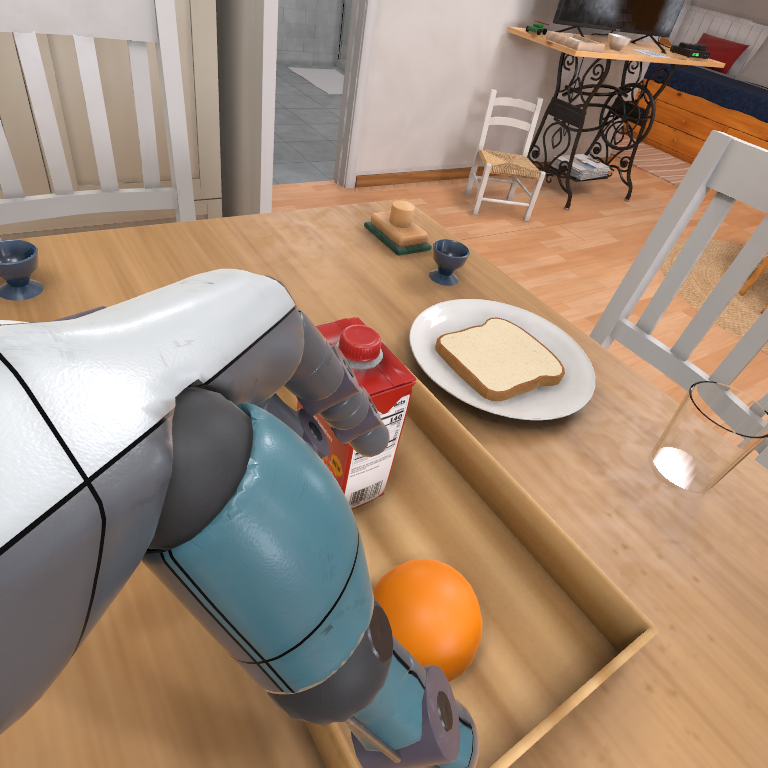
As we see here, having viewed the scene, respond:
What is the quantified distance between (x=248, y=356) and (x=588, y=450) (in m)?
0.451

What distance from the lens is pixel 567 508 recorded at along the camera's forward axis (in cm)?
44.8

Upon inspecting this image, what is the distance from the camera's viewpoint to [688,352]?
976mm

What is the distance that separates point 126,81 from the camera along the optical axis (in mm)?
1481

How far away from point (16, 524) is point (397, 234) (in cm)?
70.2

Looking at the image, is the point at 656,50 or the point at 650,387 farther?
the point at 656,50

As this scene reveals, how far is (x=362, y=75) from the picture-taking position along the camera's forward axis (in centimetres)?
245.5

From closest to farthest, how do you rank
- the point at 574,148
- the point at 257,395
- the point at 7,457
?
the point at 7,457 < the point at 257,395 < the point at 574,148

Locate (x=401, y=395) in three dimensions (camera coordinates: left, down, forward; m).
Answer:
(-0.011, 0.007, 0.341)

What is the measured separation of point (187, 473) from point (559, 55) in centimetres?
362.4

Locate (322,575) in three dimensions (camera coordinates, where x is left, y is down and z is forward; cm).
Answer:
(1.2, 3.7, 10.3)

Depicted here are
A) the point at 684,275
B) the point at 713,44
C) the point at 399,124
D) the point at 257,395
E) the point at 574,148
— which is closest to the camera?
the point at 257,395

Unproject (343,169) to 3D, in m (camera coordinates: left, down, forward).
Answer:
(0.206, -1.093, 2.745)

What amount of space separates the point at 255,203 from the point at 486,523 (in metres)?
1.584

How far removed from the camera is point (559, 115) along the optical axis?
2.969 m

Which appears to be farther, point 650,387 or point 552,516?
point 650,387

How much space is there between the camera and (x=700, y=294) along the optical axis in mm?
2544

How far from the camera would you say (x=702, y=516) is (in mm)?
467

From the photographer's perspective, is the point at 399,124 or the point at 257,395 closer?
the point at 257,395

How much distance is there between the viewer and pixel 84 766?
27.0cm

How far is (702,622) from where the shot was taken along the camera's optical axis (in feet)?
1.277

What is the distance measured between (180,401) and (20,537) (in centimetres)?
3.5

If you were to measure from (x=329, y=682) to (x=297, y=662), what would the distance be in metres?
0.011
